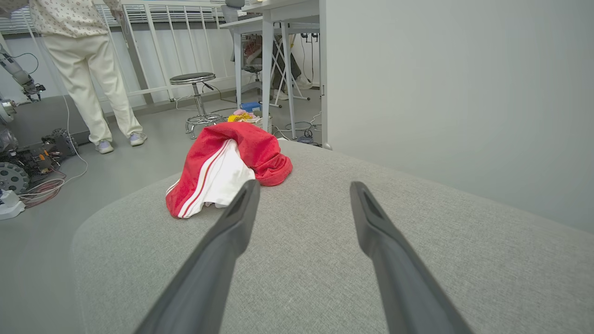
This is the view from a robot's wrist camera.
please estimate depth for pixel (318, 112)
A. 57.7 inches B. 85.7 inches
B.
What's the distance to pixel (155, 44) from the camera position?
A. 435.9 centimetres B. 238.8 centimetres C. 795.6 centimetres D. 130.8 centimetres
B.
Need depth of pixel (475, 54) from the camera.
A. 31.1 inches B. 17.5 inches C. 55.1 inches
B.
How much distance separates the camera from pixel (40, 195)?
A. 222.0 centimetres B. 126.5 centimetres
B.
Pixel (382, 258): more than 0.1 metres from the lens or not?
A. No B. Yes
A.
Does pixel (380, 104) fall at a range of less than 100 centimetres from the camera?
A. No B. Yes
B.
